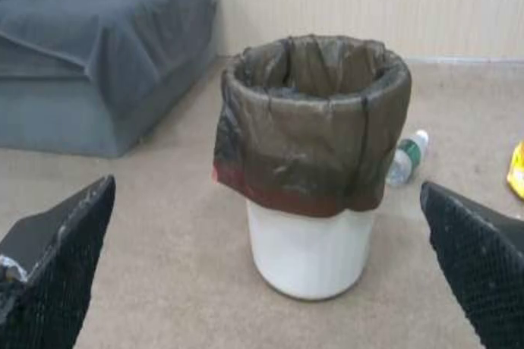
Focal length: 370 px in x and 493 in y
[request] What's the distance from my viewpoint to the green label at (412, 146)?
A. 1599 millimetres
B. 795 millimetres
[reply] B
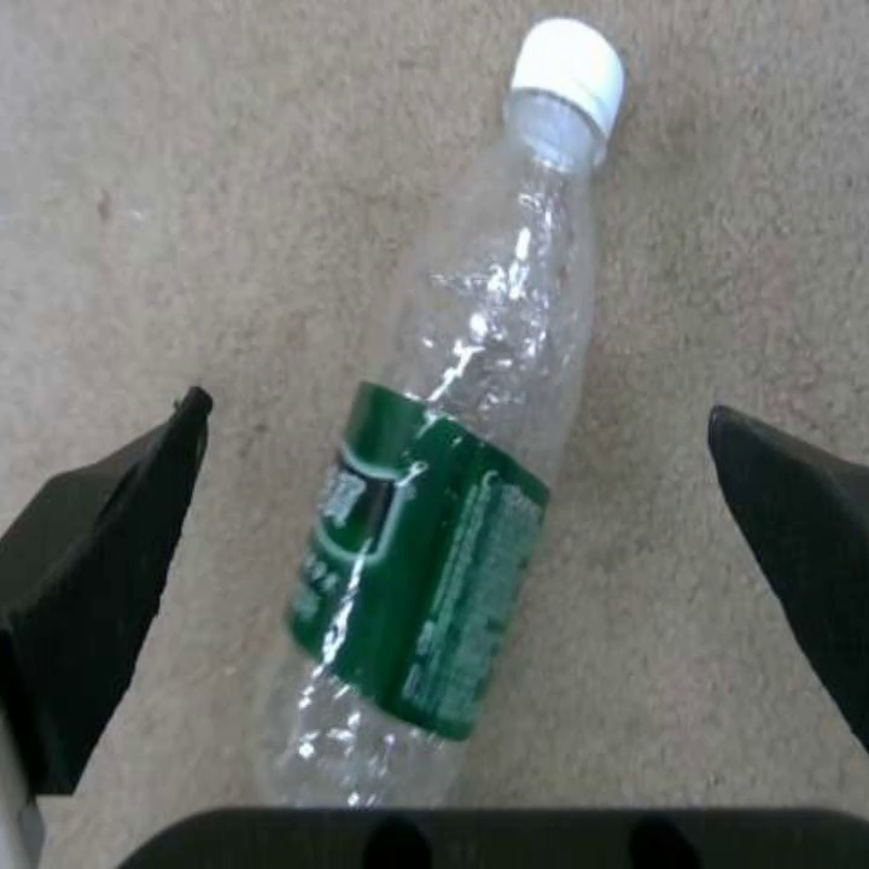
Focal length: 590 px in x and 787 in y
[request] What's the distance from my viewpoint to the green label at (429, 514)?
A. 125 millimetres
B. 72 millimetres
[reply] A
